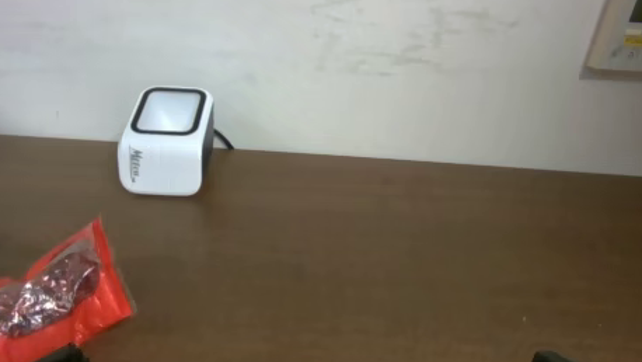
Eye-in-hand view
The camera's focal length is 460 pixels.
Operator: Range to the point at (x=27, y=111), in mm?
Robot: approximately 606 millimetres
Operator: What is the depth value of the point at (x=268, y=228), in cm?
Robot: approximately 45.6 centimetres
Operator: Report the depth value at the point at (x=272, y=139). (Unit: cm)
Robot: approximately 62.2 centimetres
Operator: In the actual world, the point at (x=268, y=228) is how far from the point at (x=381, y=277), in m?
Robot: approximately 0.127 metres
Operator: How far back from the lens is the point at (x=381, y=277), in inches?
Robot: approximately 15.7 inches
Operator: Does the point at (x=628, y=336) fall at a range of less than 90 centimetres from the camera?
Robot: yep
